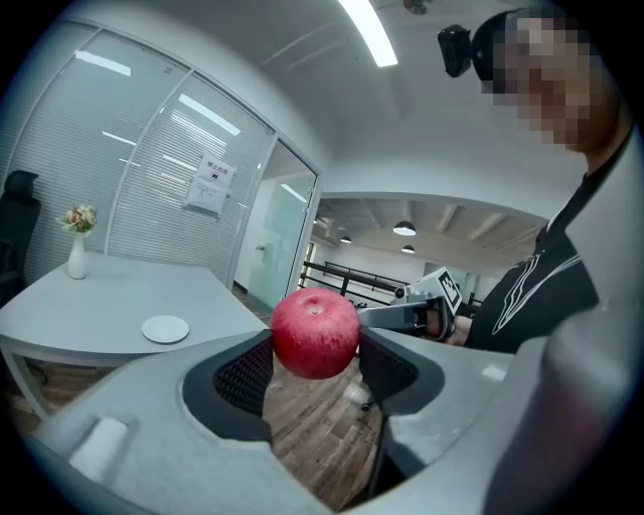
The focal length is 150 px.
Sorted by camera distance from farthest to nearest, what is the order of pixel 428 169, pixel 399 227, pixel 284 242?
pixel 399 227 → pixel 284 242 → pixel 428 169

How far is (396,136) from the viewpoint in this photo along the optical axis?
1823 millimetres

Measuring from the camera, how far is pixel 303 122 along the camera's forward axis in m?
1.78

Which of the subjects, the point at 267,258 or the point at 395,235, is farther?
the point at 395,235

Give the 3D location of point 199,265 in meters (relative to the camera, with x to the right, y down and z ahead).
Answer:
(-1.106, 0.083, 1.177)

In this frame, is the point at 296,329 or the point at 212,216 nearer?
the point at 296,329

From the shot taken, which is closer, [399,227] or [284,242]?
[284,242]

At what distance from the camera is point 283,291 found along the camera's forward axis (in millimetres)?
2301

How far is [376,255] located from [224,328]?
20.885ft

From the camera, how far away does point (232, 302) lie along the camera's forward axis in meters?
0.74

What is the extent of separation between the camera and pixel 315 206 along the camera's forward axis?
238.0cm

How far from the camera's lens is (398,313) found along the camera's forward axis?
0.568 feet

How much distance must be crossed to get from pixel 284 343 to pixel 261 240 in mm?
2698

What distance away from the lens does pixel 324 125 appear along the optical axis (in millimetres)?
2123

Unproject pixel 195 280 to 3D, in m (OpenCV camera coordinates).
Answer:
(-0.829, 0.160, 0.837)

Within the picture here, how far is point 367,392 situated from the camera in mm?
1130

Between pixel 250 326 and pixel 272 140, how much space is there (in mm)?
1913

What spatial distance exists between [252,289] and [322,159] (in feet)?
8.60

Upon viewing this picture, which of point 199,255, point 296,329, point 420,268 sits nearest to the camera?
point 296,329

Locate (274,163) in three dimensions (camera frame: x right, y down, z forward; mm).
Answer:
(-619, -1241, 1801)

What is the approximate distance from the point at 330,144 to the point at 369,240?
4560 millimetres

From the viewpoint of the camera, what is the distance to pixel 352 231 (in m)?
6.56

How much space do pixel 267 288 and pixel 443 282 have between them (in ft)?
8.46
